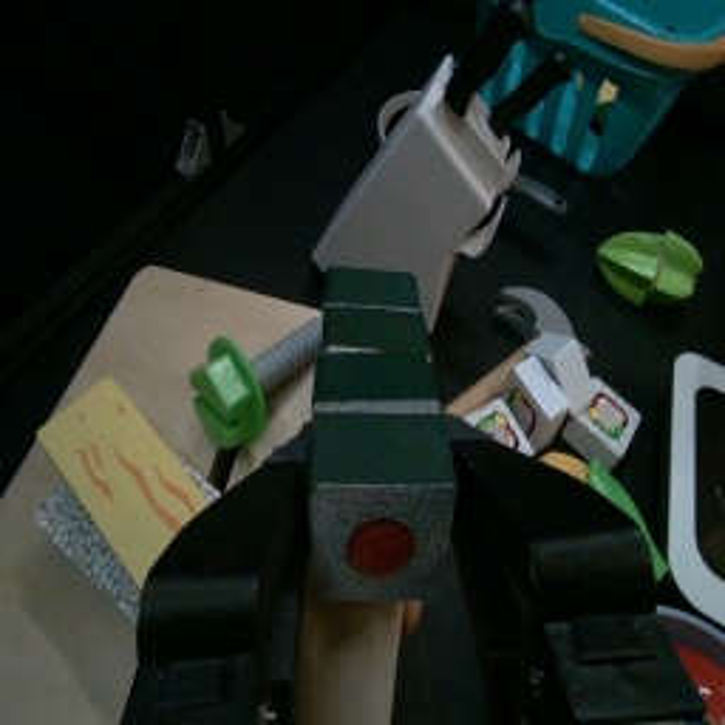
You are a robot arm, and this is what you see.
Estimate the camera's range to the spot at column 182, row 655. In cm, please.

7 centimetres.

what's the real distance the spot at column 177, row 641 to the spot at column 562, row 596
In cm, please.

6 centimetres.

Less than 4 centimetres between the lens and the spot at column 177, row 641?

No.

